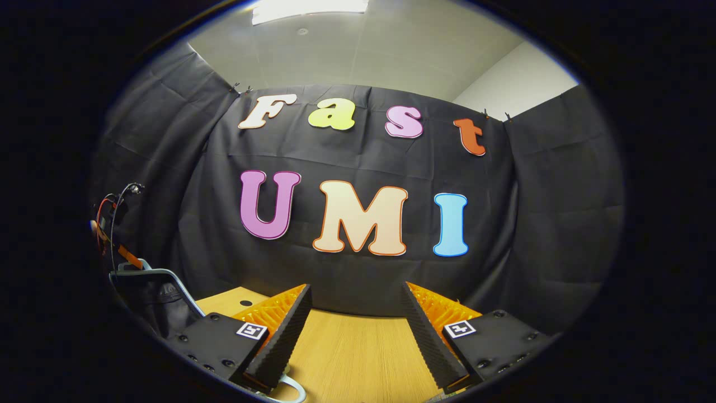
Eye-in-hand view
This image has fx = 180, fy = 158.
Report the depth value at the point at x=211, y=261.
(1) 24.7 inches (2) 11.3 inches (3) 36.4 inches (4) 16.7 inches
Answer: 1
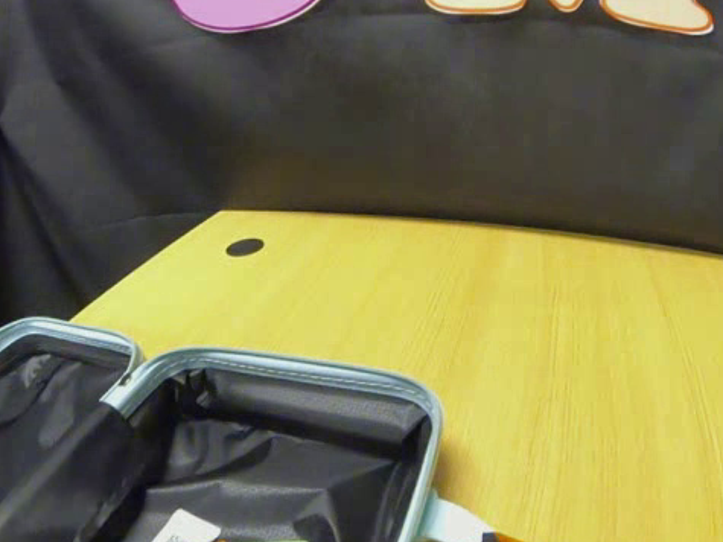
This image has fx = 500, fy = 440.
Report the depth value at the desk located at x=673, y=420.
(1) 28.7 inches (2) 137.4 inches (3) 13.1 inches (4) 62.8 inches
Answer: 3
